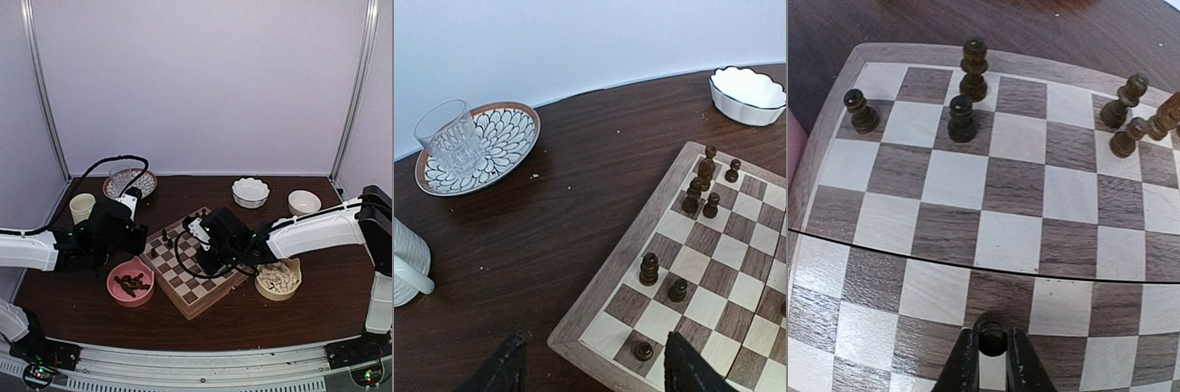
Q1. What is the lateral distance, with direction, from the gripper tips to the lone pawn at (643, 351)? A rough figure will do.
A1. right 4 centimetres

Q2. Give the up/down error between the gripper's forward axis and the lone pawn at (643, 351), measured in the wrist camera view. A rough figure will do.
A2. down 9 centimetres

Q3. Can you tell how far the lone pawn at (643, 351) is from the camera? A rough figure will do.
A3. 19 centimetres

